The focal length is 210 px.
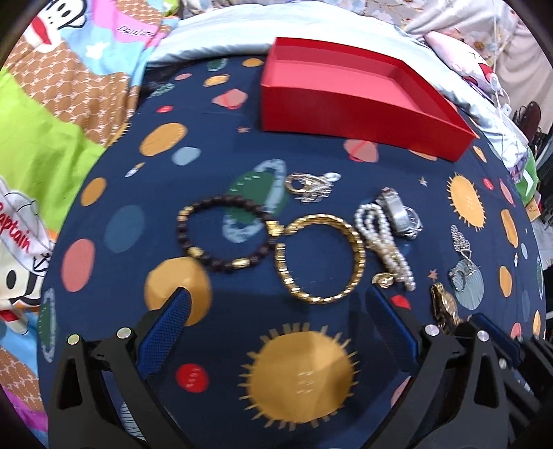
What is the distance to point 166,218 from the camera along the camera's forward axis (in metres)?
0.143

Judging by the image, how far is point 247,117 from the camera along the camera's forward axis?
201 millimetres

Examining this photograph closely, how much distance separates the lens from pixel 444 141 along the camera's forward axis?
0.164 metres

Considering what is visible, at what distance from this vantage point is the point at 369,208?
0.473 feet

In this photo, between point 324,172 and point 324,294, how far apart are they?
0.317 ft

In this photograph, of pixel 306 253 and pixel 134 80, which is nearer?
pixel 306 253

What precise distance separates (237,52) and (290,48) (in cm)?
9.6

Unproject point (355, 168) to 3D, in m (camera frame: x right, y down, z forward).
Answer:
(0.068, -0.048, 0.171)

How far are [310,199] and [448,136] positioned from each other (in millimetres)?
175

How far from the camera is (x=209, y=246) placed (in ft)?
0.441

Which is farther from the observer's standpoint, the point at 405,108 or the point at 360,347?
the point at 405,108

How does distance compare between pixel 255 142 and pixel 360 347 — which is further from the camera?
pixel 255 142

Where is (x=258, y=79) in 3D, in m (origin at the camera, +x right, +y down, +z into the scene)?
(-0.025, -0.207, 0.252)

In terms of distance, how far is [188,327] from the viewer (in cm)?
10.9

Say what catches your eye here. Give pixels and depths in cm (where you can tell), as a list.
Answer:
- silver watch (400, 214): 13.2 cm
- dark bead bracelet (220, 235)
- pearl bracelet (383, 238)
- gold bangle (319, 257)

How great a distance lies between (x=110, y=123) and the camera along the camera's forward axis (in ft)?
0.754

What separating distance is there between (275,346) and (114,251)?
0.443 ft

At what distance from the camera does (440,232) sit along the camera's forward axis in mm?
145
